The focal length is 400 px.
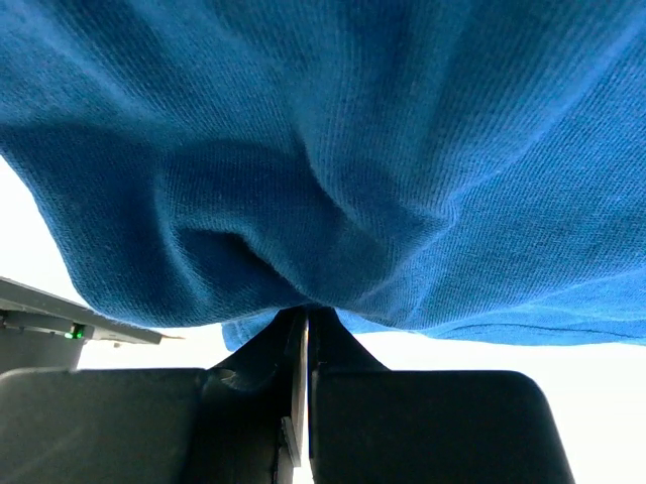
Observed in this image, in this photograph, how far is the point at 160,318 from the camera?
0.094m

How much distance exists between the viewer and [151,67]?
60 mm

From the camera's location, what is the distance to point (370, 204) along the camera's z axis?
0.078 m

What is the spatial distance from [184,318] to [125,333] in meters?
0.264

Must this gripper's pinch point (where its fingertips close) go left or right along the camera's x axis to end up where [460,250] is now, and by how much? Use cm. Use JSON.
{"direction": "right", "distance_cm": 3.7}

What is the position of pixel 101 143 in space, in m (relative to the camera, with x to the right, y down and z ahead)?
(-0.042, -0.019, 0.075)

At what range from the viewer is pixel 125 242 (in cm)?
8.4

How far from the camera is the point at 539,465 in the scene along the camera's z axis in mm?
29

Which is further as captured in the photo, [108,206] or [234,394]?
[108,206]

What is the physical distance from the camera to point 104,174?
0.078 m

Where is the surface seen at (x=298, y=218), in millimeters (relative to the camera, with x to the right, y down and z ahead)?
(-6, -6, 90)

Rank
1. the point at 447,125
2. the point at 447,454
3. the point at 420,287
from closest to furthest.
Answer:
the point at 447,454, the point at 447,125, the point at 420,287

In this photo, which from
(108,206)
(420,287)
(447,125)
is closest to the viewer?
(447,125)

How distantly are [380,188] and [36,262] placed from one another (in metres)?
0.182

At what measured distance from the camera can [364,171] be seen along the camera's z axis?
0.239 feet

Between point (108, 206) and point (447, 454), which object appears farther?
point (108, 206)

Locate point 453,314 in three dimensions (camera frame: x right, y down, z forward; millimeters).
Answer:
(36, 19, 111)

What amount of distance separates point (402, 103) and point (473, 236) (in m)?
0.041

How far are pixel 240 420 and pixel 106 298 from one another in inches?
2.16

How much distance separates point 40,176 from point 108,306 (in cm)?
3.0

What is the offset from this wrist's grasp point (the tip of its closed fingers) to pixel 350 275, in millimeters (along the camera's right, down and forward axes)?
(11, -12, -54)

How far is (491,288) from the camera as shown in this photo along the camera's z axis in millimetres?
100

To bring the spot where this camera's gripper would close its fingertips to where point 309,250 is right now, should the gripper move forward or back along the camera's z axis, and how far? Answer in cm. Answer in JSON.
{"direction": "back", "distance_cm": 5.4}

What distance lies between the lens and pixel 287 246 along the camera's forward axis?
0.094m

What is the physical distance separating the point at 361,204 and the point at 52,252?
149 millimetres

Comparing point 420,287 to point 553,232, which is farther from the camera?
point 420,287

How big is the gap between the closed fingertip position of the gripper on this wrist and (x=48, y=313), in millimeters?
199
